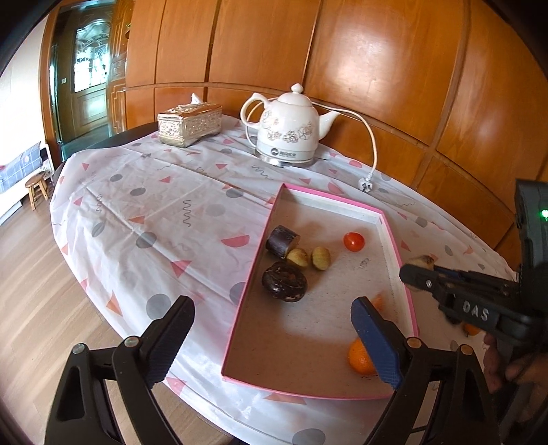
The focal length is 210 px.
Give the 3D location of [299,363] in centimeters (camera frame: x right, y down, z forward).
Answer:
(2.5, 11.5, 16.9)

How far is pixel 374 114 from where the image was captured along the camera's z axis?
1.415ft

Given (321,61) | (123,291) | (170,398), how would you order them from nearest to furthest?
(170,398)
(123,291)
(321,61)

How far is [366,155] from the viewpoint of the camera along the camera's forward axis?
0.507m

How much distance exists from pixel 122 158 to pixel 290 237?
500mm

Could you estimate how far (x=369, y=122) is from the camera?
45.5cm

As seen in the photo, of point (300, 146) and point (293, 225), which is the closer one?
point (293, 225)

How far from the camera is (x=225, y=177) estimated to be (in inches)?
15.55

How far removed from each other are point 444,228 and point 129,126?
1.613 metres

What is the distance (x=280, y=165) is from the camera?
0.466m

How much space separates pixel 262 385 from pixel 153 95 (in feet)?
3.857

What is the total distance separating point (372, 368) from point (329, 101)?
59.3 cm

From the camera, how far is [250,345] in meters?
0.177

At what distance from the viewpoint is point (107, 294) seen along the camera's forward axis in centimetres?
20.0

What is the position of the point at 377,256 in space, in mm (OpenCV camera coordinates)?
(159, 26, 291)

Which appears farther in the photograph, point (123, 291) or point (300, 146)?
point (300, 146)

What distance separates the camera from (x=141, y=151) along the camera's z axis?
46.0 centimetres
